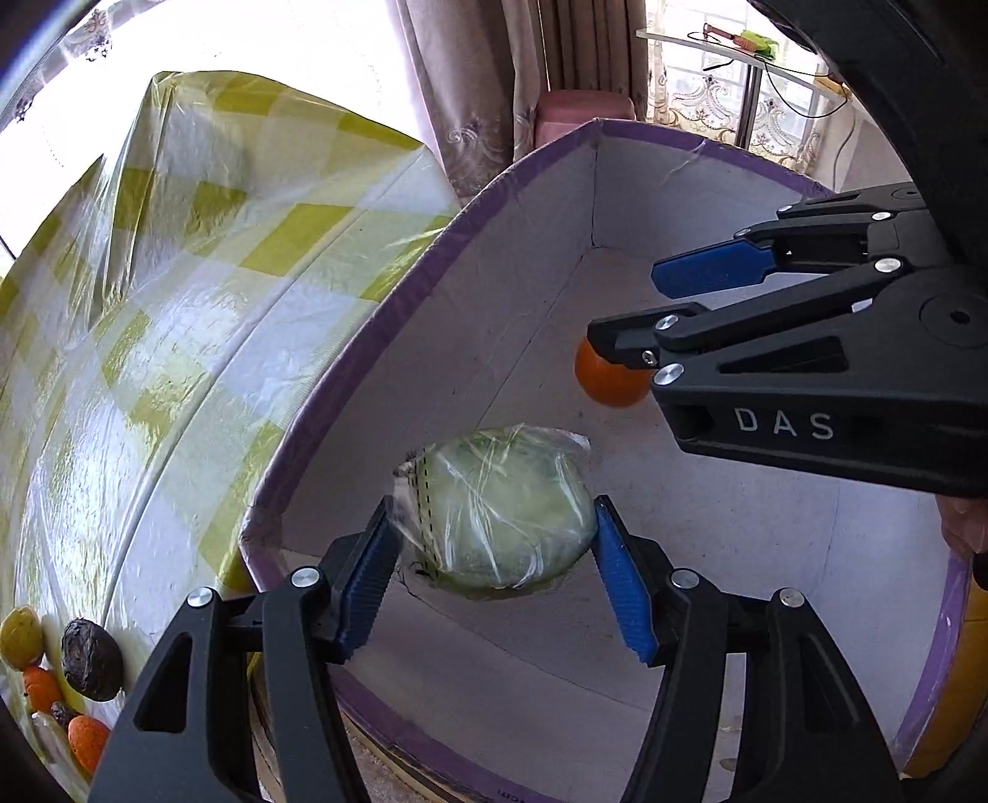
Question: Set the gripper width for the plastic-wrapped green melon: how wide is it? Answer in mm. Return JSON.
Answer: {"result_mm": 60}

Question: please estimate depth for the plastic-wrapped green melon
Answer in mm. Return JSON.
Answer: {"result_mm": 107}

